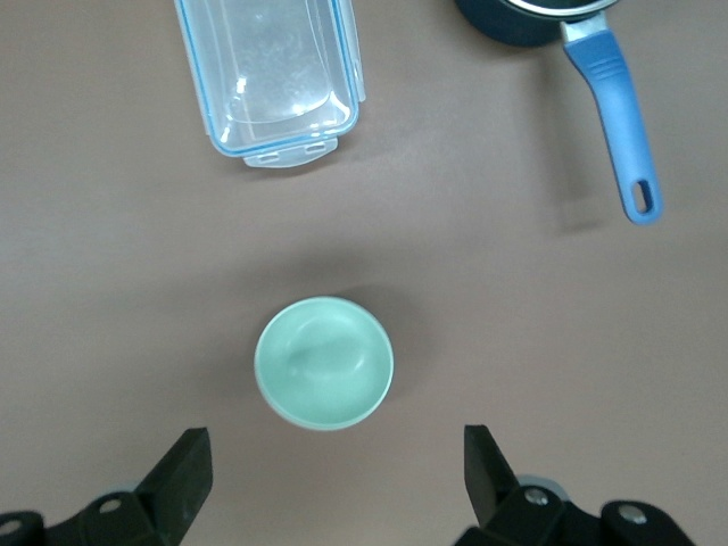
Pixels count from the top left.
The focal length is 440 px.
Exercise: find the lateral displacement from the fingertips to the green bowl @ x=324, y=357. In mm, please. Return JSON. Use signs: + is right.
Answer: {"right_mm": -32}
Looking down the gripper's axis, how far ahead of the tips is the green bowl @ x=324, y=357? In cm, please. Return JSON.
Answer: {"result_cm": 30.5}
